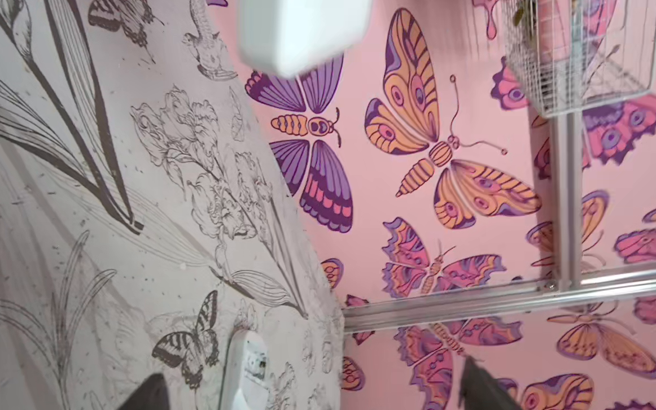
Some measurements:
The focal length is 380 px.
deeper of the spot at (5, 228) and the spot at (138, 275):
the spot at (138, 275)
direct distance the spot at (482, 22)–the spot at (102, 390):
51.7 cm
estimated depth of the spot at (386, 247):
70.1 cm
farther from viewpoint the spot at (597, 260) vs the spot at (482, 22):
the spot at (597, 260)
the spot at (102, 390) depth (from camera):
22.6 cm
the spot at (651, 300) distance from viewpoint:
66.4 cm
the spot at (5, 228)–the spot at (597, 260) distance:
79.5 cm
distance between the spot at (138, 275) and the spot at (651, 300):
78.3 cm
